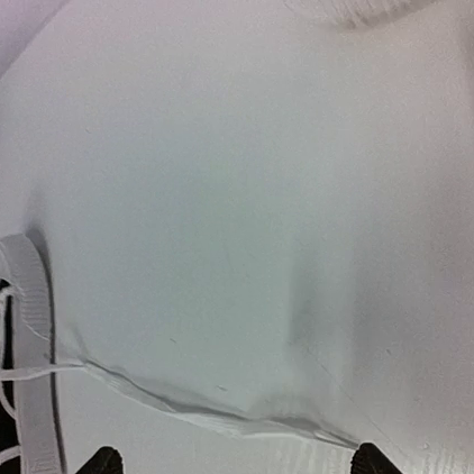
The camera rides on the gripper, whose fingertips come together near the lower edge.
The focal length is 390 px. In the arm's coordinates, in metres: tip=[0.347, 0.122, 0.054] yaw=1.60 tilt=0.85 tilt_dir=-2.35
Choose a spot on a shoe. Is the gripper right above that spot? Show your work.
Shoe: pixel (12, 456)
Spot straight below the gripper: (341, 412)
Error right in the picture: about -0.250 m
Error up in the picture: about -0.081 m
Picture right, in the arm's axes = (cos(yaw), sin(yaw)) = (cos(1.60), sin(1.60)) = (-0.029, 1.000)
Picture up, in the arm's axes = (-sin(yaw), cos(yaw)) = (-1.000, -0.029)
Move = error right * picture right + error up * picture up = -0.250 * (-0.029, 1.000) + (-0.081) * (-1.000, -0.029) = (0.088, -0.248) m
Goal = tip + move = (0.347, 0.122) + (0.088, -0.248) = (0.435, -0.126) m
Distance to move = sqrt(0.088^2 + (-0.248)^2) = 0.263 m
Lined up (within 0.02 m)? 0.263 >= 0.02, so no
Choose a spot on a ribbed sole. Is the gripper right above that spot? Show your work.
Ribbed sole: pixel (23, 265)
Spot straight below the gripper: (341, 412)
Error right in the picture: about -0.264 m
Error up in the picture: about 0.078 m
Picture right, in the arm's axes = (cos(yaw), sin(yaw)) = (cos(1.60), sin(1.60)) = (-0.029, 1.000)
Picture up, in the arm's axes = (-sin(yaw), cos(yaw)) = (-1.000, -0.029)
Move = error right * picture right + error up * picture up = -0.264 * (-0.029, 1.000) + 0.078 * (-1.000, -0.029) = (-0.070, -0.266) m
Goal = tip + move = (0.347, 0.122) + (-0.070, -0.266) = (0.277, -0.144) m
Distance to move = sqrt((-0.070)^2 + (-0.266)^2) = 0.275 m
Lined up (within 0.02 m)? 0.275 >= 0.02, so no
